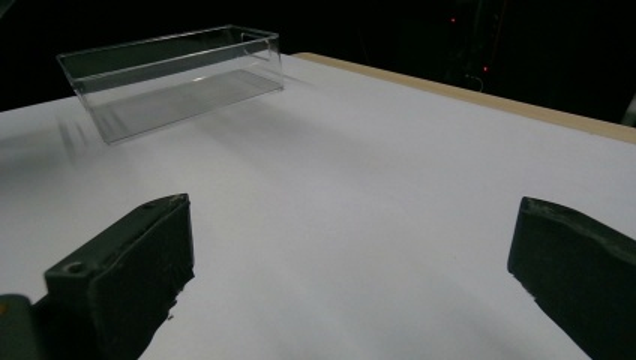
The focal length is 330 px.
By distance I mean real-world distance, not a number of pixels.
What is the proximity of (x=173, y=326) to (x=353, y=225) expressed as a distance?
0.430ft

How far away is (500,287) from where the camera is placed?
0.615 ft

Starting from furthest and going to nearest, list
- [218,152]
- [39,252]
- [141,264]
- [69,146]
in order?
[69,146]
[218,152]
[39,252]
[141,264]

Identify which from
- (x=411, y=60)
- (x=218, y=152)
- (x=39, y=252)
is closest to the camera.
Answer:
(x=39, y=252)

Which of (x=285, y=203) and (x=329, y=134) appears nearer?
(x=285, y=203)

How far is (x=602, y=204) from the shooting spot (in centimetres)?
23.9

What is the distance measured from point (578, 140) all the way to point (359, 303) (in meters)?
0.289

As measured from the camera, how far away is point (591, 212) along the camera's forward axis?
0.233 meters

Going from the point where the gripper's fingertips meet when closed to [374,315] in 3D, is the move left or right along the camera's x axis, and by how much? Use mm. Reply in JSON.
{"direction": "right", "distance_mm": 23}

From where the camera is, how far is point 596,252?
0.068 meters

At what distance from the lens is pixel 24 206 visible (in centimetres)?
28.8

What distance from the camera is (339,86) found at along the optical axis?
19.24 inches

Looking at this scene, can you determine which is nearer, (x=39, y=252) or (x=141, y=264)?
(x=141, y=264)

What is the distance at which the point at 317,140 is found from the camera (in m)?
0.351

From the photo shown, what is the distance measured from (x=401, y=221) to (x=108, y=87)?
326 millimetres

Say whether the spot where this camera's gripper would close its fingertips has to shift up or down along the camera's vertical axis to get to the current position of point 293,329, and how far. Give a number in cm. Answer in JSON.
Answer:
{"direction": "down", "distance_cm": 7.2}

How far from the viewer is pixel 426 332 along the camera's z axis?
0.169 meters

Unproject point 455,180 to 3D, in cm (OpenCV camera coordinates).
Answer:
(11.7, 0.0, 27.5)

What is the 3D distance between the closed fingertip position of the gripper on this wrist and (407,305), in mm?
102

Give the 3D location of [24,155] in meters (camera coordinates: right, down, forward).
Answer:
(-0.333, -0.030, 0.368)

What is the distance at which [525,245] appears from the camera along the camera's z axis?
0.278 ft

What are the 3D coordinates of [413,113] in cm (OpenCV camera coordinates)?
(11.6, -8.2, 39.2)

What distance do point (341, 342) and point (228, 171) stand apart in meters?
0.196

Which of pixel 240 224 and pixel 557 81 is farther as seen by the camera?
pixel 557 81

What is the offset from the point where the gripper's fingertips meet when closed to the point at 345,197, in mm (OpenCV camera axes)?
(15, 5, 155)

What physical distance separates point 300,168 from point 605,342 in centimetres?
25.4

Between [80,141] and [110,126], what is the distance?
5.5cm
